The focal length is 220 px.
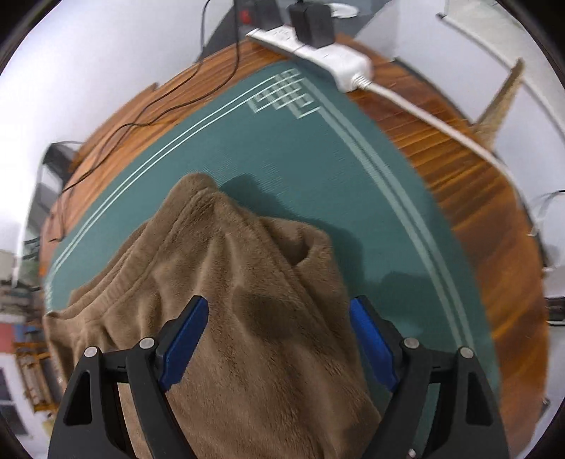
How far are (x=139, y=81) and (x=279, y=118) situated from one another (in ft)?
5.444

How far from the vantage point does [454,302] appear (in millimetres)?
122

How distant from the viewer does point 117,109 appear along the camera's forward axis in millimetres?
1073

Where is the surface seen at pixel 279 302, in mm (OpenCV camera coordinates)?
(1, 37, 128)

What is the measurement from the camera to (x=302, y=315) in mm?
124

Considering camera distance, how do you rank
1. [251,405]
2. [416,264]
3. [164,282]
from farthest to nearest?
[164,282] → [416,264] → [251,405]

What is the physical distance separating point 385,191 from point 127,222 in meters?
0.286

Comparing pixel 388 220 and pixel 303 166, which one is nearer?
pixel 388 220

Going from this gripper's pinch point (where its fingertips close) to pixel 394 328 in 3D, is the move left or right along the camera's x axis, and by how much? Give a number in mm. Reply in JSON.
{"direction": "right", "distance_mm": 51}

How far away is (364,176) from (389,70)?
18.2 cm

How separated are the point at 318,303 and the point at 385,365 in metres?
0.068

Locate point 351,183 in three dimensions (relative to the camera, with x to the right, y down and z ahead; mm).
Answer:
(59, -47, 165)

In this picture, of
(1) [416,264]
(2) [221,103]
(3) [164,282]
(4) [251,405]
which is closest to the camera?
(4) [251,405]

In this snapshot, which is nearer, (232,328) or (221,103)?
(232,328)

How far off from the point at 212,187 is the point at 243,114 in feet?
0.362

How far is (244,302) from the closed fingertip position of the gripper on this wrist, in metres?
0.021

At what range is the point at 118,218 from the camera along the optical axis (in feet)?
0.768

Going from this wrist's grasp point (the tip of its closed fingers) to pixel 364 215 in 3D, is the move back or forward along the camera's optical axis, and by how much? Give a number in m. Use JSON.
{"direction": "forward", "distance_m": 0.026}

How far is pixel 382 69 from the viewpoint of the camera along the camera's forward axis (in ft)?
0.616

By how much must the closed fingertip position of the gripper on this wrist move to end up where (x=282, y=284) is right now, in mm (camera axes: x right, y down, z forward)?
(3, -8, 0)

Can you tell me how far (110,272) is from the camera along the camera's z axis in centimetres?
18.2

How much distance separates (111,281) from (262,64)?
339mm

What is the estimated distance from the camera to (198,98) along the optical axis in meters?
0.251

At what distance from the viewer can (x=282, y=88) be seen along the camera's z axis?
0.683 feet

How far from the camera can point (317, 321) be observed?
0.403ft

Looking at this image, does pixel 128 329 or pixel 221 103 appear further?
pixel 221 103

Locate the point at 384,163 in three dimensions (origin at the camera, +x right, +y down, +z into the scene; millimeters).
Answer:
(90, -66, 161)
